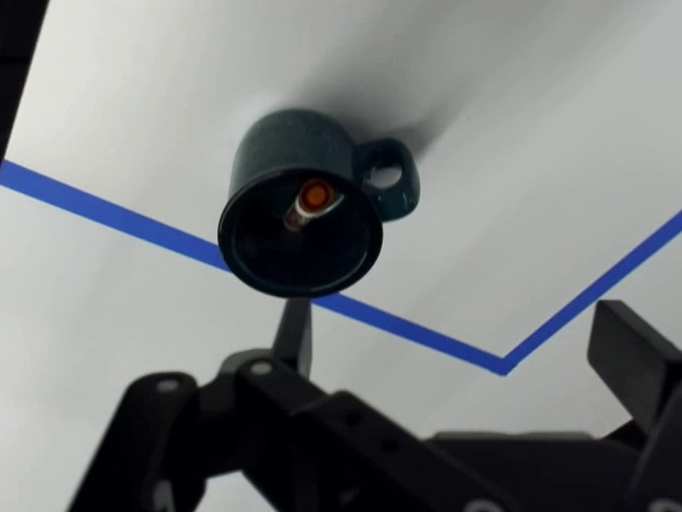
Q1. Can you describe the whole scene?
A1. A dark teal mug with a handle sits on a white surface marked with blue lines that meet at a corner, and a small object with an orange end is inside it. Black gripper parts fill the bottom of the view, with a finger on either side. A dark edge also shows at the upper left.

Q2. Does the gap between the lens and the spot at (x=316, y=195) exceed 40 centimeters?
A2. No

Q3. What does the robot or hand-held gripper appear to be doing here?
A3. It seems to be handling or approaching a mug on a white surface, perhaps to pick it up or to put something in it or take something out.

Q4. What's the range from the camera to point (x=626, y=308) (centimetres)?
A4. 14.3 centimeters

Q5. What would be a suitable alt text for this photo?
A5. A dark teal mug with a small orange-ended object inside, seen on a white surface above black gripper fingers.

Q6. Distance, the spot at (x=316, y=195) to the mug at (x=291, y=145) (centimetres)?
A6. 5.1 centimeters

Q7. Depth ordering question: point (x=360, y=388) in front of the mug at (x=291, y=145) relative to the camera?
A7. No

